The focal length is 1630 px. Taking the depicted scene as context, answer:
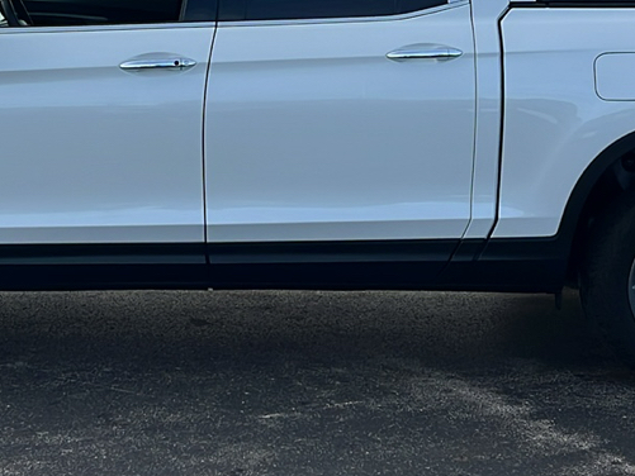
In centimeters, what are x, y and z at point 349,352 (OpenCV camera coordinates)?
(12, 43, 628)

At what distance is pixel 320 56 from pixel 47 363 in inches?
61.9

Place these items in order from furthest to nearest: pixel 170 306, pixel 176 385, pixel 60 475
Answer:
pixel 170 306 → pixel 176 385 → pixel 60 475

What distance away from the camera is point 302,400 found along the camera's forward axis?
566 cm

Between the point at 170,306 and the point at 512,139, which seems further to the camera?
the point at 170,306

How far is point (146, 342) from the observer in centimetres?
635

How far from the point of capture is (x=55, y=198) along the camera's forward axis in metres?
5.50

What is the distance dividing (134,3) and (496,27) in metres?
1.24

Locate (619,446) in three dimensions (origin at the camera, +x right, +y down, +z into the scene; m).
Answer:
(0.95, 0.65, 5.26)

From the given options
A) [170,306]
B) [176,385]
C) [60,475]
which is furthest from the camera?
[170,306]

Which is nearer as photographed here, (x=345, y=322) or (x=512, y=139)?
(x=512, y=139)

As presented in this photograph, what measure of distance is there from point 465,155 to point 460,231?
0.87 ft

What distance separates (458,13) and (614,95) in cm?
59

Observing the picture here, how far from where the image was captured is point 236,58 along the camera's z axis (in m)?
5.45

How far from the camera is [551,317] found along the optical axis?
270 inches

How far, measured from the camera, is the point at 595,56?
5549 millimetres

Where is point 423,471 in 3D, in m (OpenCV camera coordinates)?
(0.32, 0.70, 4.98)

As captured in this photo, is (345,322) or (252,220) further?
(345,322)

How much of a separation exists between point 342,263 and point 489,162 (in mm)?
607

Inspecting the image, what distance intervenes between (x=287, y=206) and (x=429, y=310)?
60.8 inches

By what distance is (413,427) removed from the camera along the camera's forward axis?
5394 millimetres

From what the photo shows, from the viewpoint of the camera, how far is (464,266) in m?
5.68

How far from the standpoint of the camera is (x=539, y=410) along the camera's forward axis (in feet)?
18.4
